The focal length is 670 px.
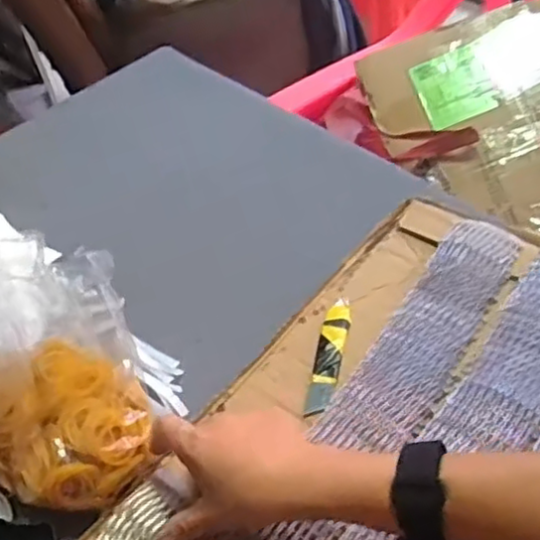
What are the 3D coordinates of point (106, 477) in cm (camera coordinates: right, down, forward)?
(-11.0, 14.2, 45.1)

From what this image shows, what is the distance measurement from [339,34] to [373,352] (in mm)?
1020

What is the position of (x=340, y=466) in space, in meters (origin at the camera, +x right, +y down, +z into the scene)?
(0.040, 0.111, 0.367)

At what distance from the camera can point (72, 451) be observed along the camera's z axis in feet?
1.48

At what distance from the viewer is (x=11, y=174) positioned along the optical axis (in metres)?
0.77

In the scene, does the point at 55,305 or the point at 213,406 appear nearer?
the point at 55,305

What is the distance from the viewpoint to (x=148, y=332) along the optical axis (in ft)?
2.61

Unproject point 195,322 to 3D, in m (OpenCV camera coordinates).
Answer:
(-0.086, 0.064, 0.797)

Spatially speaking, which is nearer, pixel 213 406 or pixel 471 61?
pixel 213 406

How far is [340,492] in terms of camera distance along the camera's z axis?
1.152ft

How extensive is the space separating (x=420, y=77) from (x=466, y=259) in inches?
20.26

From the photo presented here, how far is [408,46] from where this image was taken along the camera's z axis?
976 millimetres

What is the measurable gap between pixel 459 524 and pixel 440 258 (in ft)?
0.94

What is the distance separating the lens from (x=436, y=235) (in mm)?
606

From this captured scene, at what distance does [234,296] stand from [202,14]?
2.240 feet

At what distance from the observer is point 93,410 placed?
0.47 metres

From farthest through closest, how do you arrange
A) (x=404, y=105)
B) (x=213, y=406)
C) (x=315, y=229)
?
1. (x=404, y=105)
2. (x=315, y=229)
3. (x=213, y=406)

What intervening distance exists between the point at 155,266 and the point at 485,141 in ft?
1.66

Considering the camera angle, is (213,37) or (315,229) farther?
(213,37)

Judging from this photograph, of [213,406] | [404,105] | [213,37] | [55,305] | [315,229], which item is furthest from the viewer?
[213,37]

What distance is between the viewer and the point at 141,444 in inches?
18.29

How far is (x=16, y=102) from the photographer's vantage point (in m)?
2.10

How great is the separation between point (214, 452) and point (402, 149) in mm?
665
